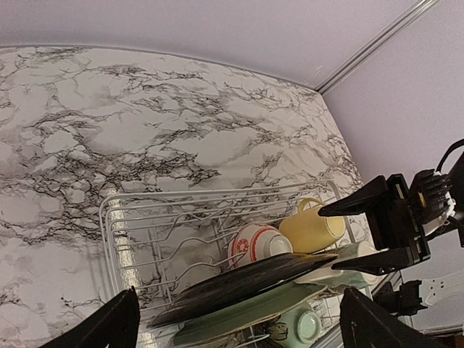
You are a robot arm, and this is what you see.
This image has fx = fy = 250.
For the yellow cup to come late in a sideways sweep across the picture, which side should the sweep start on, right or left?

Left

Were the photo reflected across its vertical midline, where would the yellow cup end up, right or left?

Left

